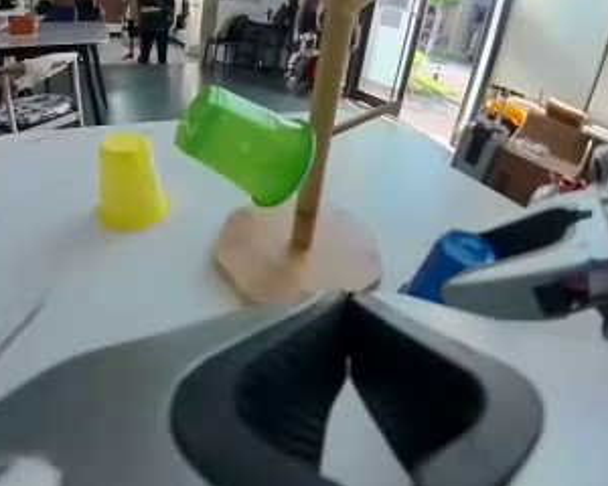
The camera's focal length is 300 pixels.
1. What's the camera's distance to pixel (406, 51)?
Roughly 263 centimeters.
2. Has pixel (337, 422) got more than 16 centimeters of space between it and the camera? Yes or no?
yes
3. Where along the depth axis is pixel (76, 35), counting from the camera?
Roughly 119 centimeters.
4. Which one's further back, pixel (554, 288) or pixel (560, 51)?
Pixel (560, 51) is the more distant one.
